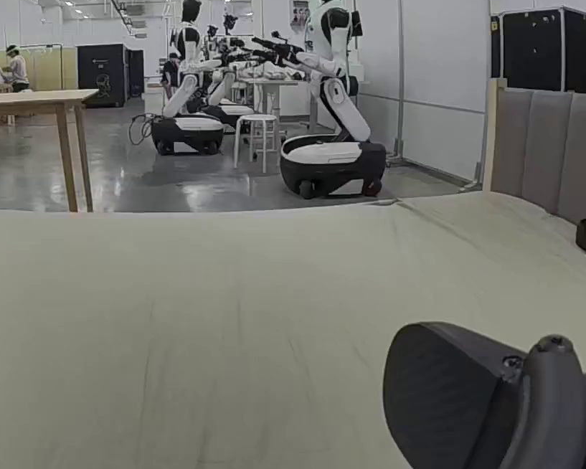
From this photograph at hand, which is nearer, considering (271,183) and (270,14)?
(271,183)

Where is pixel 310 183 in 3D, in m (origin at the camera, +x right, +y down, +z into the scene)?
(0.114, -0.321, 2.672)

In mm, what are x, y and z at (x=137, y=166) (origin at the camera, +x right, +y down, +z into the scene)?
(-1370, -583, 3398)

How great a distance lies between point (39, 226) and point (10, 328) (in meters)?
0.469

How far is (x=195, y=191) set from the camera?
9.163ft

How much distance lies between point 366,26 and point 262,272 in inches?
144.11

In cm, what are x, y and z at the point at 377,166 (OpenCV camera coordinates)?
(57.1, -42.2, 270.8)

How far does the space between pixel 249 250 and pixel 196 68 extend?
120.09 inches

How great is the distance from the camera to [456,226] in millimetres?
1079

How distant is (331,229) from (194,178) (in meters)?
2.266

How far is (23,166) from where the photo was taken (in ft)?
10.613

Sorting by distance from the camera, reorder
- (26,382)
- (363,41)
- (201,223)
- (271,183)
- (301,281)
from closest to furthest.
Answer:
(26,382) < (301,281) < (201,223) < (271,183) < (363,41)

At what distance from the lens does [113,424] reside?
0.418 m

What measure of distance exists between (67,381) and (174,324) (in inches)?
7.77

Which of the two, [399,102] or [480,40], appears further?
[399,102]

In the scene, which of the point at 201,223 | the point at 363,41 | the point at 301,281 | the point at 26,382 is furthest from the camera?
the point at 363,41

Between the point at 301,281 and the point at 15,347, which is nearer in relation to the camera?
the point at 15,347

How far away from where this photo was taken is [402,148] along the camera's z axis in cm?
361.4

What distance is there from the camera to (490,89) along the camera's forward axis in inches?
50.90

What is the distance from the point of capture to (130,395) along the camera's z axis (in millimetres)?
469

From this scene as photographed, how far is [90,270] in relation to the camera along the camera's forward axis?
74.3 centimetres

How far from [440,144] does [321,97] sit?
1120 mm

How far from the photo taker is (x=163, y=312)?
653mm
